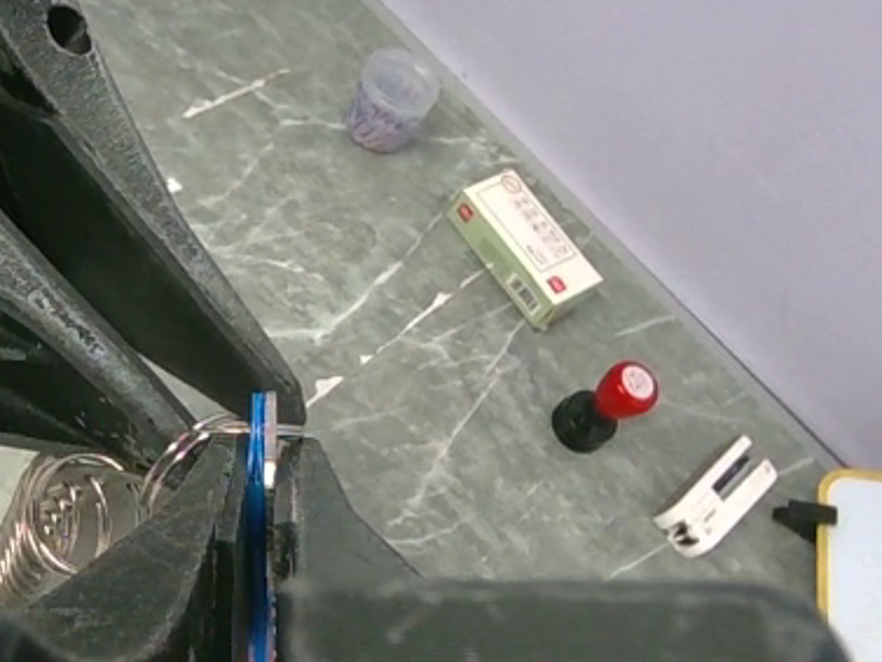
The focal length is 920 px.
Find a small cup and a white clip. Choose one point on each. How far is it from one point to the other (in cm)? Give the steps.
Small cup: at (398, 87), depth ≈ 68.7 cm
White clip: at (721, 497), depth ≈ 62.5 cm
Difference across the image ≈ 36.5 cm
Depth difference = 68.7 - 62.5 = 6.2 cm
Total distance = √(difference across the image² + depth difference²) = √(36.5² + 6.2²) = 37.0 cm
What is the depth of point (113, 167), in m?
0.17
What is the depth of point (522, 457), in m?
0.62
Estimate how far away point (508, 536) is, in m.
0.59
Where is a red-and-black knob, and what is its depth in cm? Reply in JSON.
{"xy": [586, 417], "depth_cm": 62.5}
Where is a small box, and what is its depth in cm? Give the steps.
Pixel: (497, 216)
Edge pixels: (475, 186), (570, 305)
Span in pixels = √((570 - 475)² + (305 - 186)²) = 152 px
True span ≈ 11.2 cm
Depth = focal length · true span / span in pixels = 920 · 11.2 / 152 = 67.8 cm
